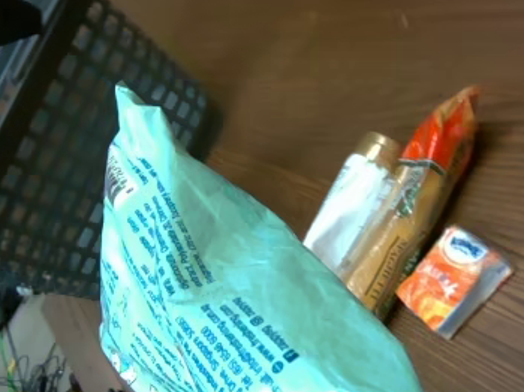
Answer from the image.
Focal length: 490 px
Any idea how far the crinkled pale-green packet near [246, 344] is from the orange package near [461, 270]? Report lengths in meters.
0.321 m.

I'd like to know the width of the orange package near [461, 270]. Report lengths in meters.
0.073 m.

